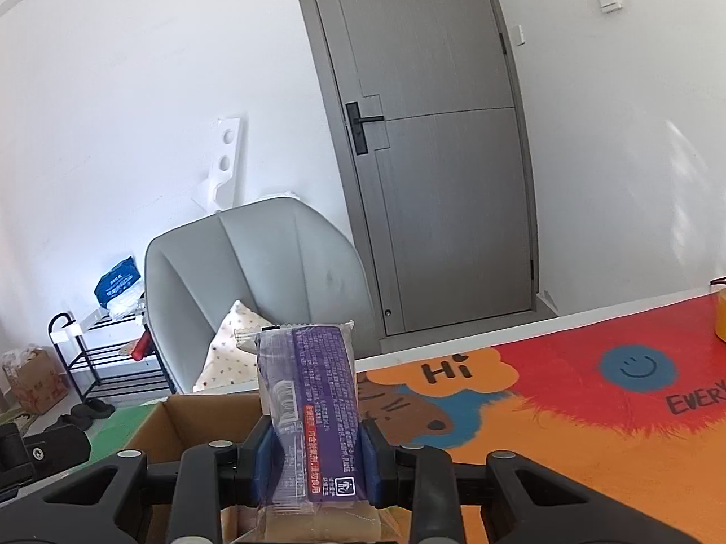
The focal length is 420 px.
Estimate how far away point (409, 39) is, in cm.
148.8
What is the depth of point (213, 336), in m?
0.85
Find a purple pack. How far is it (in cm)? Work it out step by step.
Pixel: (305, 366)
Opposite edges: (273, 420), (357, 413)
Size in pixels = sqrt((357 - 273)^2 + (420 - 413)^2) = 84 px
Actual size: about 2.7 cm
Depth = focal length * actual size / size in pixels = 420 * 2.7 / 84 = 13.5 cm
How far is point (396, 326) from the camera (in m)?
2.06
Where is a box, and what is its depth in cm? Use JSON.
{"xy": [33, 374], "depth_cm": 206.4}
